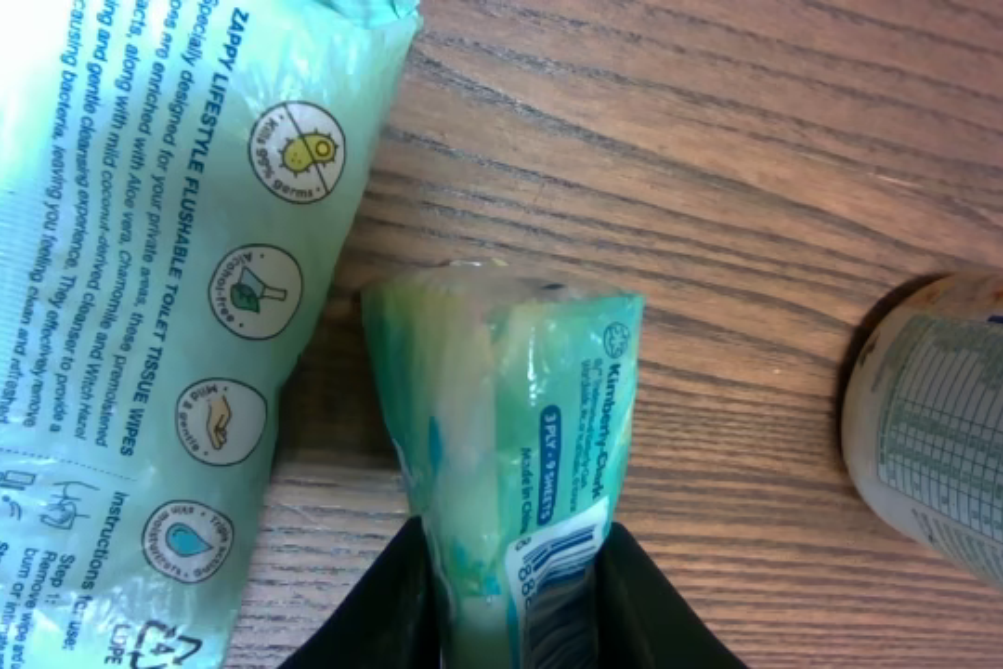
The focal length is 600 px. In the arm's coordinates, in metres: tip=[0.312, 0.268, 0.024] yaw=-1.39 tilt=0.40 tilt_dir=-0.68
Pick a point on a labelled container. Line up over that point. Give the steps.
Labelled container: at (987, 428)
Spot straight below the gripper: (532, 553)
Gap right in the image ≈ 0.083 m
Gap up in the image ≈ 0.016 m
Image right, in the arm's axes = (cos(yaw), sin(yaw)) = (cos(-1.39), sin(-1.39)) = (0.180, -0.984)
Image up, in the arm's axes = (-sin(yaw), cos(yaw)) = (0.984, 0.180)
Move = gap right × image right + gap up × image up = 0.083 × (0.180, -0.984) + 0.016 × (0.984, 0.180) = (0.031, -0.079) m
New position = tip + move = (0.312, 0.268) + (0.031, -0.079) = (0.343, 0.189) m
Distance to move = √(0.031² + (-0.079)²) = 0.085 m
Already lined up (within 0.02 m)? 0.085 ≥ 0.02, so no
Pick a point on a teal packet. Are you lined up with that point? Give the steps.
Teal packet: at (156, 183)
Spot straight below the gripper: (532, 553)
Gap right in the image ≈ -0.048 m
Gap up in the image ≈ 0.055 m
Image right, in the arm's axes = (cos(yaw), sin(yaw)) = (cos(-1.39), sin(-1.39)) = (0.180, -0.984)
Image up, in the arm's axes = (-sin(yaw), cos(yaw)) = (0.984, 0.180)
Move = gap right × image right + gap up × image up = -0.048 × (0.180, -0.984) + 0.055 × (0.984, 0.180) = (0.045, 0.057) m
New position = tip + move = (0.312, 0.268) + (0.045, 0.057) = (0.357, 0.325) m
Distance to move = √(0.045² + 0.057²) = 0.073 m
Lined up (within 0.02 m)? 0.073 ≥ 0.02, so no
